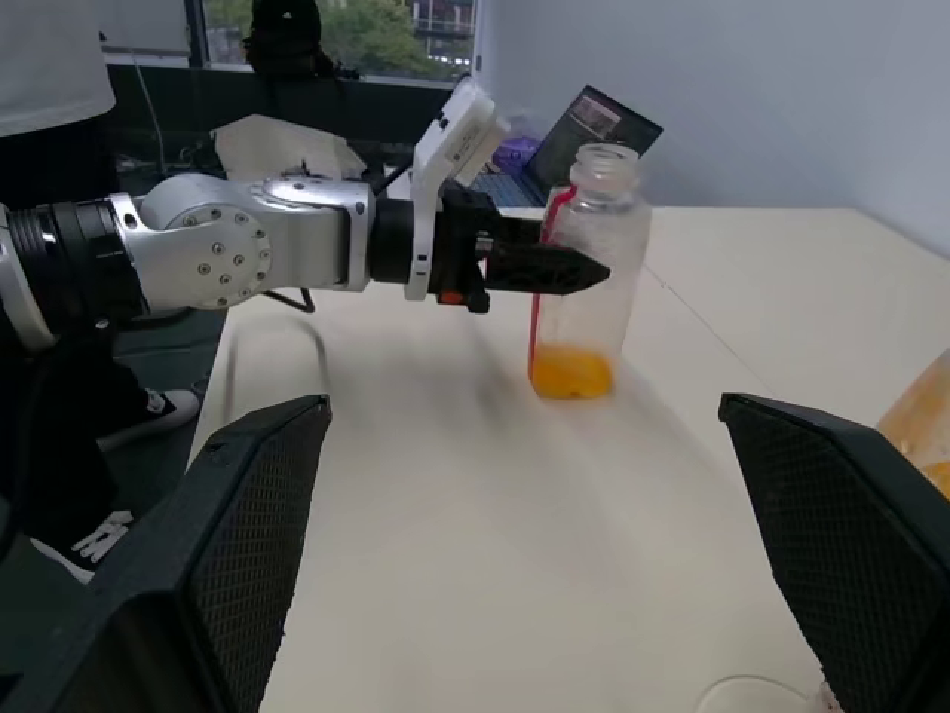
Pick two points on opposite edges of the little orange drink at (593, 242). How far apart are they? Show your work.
Real span ≈ 16.1 cm
Edges: (568, 396), (610, 144)
Span in pixels = √((610 - 568)² + (396 - 144)²) = 255 px
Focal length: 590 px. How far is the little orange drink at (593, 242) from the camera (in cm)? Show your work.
Distance from the camera = focal length × real span / span in pixels = 590 × 16.1 / 255 = 37.3 cm
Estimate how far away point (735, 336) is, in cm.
48.6
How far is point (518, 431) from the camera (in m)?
0.363
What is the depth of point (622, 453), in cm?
35.6
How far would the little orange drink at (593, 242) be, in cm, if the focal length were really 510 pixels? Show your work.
Distance from the camera = focal length × real span / span in pixels = 510 × 16.1 / 255 = 32.2 cm
